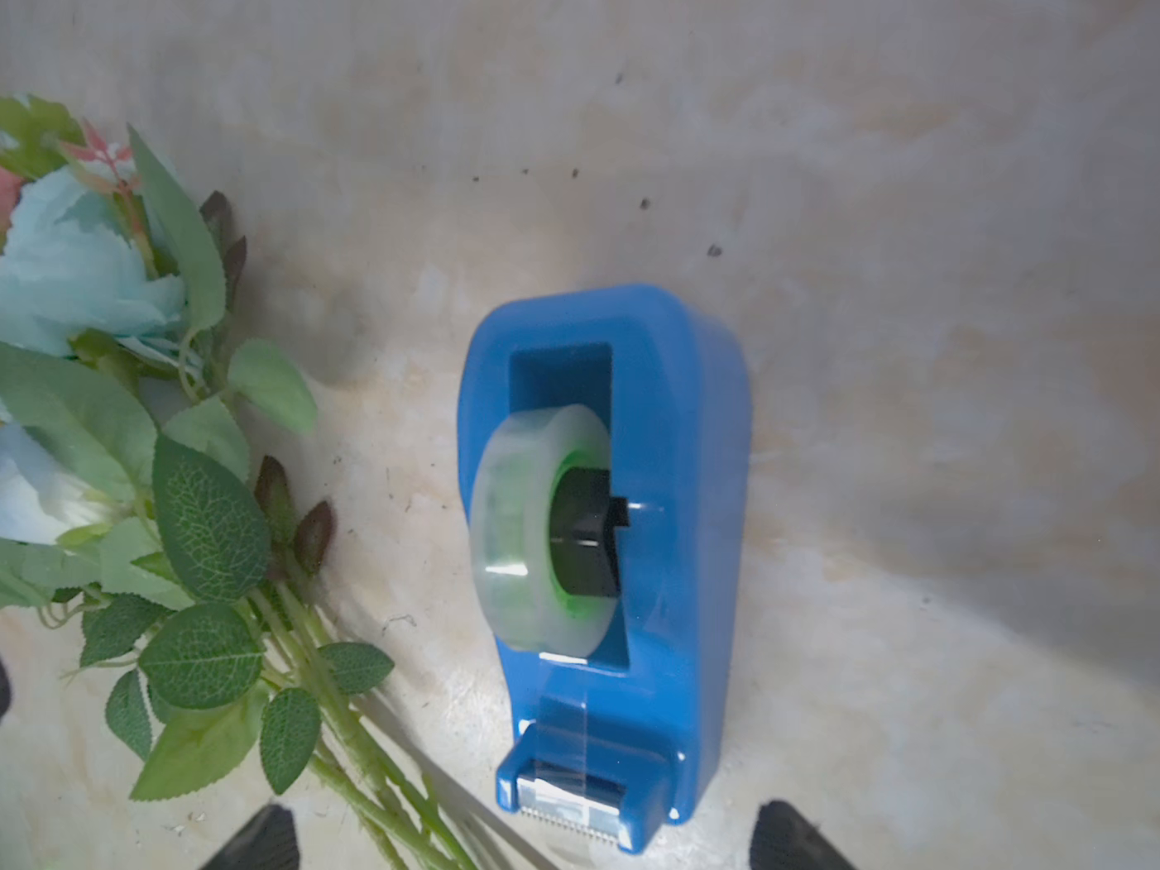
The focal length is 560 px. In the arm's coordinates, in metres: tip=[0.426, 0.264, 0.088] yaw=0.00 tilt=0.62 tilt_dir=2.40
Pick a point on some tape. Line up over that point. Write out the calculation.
Tape: at (521, 530)
Spot straight below the gripper: (602, 717)
Offset right in the picture ≈ -0.004 m
Offset up in the picture ≈ 0.043 m
Picture right, in the arm's axes = (cos(yaw), sin(yaw)) = (cos(0.00), sin(0.00)) = (1.000, 0.000)
Picture up, in the arm's axes = (-sin(yaw), cos(yaw)) = (0.000, 1.000)
Move = offset right * picture right + offset up * picture up = -0.004 * (1.000, 0.000) + 0.043 * (0.000, 1.000) = (-0.004, 0.043) m
Goal = tip + move = (0.426, 0.264) + (-0.004, 0.043) = (0.422, 0.307) m
Length of the move = sqrt((-0.004)^2 + 0.043^2) = 0.043 m
Lined up already (within 0.02 m)? 0.043 >= 0.02, so no
